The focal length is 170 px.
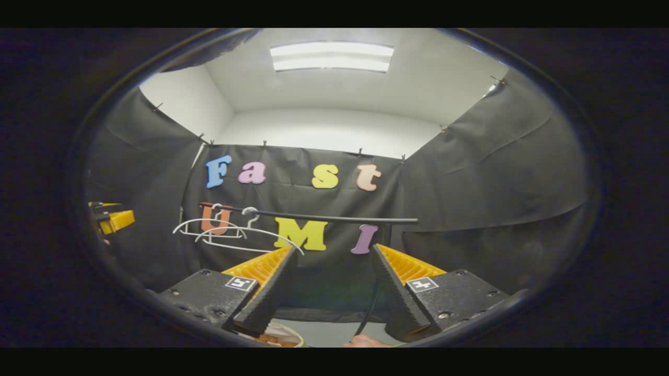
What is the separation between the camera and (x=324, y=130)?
1.777 meters

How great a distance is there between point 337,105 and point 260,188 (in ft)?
5.068

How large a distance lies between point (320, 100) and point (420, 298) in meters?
2.279

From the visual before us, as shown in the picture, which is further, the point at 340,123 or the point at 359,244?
the point at 340,123

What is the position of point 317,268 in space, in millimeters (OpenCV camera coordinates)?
(-93, 523, 1154)

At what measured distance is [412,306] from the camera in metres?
0.063

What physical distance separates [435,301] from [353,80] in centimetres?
207.3

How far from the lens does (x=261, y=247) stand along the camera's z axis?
3.718 feet

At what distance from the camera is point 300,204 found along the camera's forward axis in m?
1.272

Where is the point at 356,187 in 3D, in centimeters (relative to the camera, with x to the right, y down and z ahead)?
(20.2, -14.9, 133.6)

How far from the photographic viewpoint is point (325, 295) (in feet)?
3.640

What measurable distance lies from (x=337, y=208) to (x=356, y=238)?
0.954 ft

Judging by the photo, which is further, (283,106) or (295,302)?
(283,106)

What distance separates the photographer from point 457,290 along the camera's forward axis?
6.1cm

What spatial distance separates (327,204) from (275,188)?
1.396ft

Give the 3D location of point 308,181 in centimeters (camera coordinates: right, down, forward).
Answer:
(-17.4, -20.4, 132.7)

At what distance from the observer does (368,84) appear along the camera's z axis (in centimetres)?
142.8

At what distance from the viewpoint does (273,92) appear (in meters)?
1.578

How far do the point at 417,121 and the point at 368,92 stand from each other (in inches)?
31.07

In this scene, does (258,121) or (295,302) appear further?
(258,121)

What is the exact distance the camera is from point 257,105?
1.774 m
